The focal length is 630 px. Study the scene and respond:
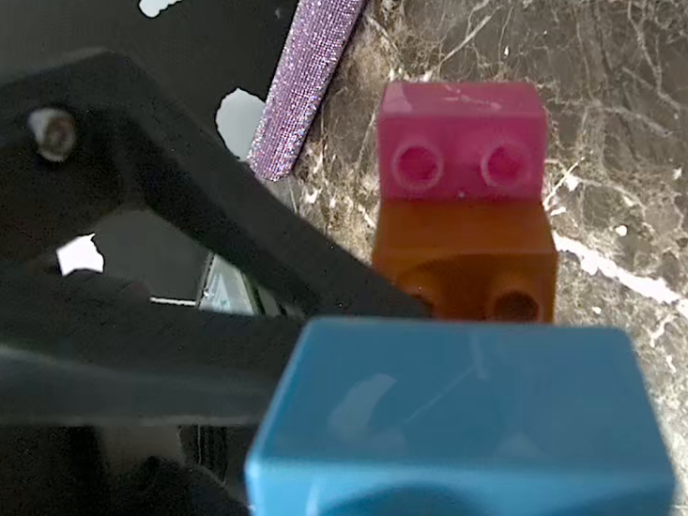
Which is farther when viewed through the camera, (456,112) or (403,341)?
(456,112)

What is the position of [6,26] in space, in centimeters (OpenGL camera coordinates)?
(-26.4, 17.6, -54.5)

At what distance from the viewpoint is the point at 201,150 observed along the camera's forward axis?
10.5 cm

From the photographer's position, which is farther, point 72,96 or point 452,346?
point 72,96

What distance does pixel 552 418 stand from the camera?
50mm

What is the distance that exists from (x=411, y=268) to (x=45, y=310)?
5.3 cm

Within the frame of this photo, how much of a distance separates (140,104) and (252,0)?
51.7 cm

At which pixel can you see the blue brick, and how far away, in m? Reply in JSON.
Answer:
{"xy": [458, 493], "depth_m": 0.048}

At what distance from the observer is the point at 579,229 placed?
25.4 cm

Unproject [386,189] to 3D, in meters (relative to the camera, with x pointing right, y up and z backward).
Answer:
(0.009, 0.012, -0.118)

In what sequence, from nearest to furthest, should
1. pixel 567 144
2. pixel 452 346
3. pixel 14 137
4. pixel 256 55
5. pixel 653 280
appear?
pixel 452 346
pixel 14 137
pixel 653 280
pixel 567 144
pixel 256 55

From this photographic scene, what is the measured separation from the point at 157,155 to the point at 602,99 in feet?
0.659

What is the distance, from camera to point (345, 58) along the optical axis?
18.21 inches

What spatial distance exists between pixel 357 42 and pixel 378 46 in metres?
0.034

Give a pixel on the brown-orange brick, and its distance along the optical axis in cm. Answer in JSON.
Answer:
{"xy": [467, 258], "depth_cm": 10.4}

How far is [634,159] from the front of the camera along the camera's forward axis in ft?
0.755

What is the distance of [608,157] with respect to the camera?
24.2 cm

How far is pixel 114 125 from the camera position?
0.352 ft

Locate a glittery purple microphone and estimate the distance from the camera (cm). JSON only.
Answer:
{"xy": [332, 5], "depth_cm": 42.2}

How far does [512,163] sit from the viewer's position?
112 millimetres
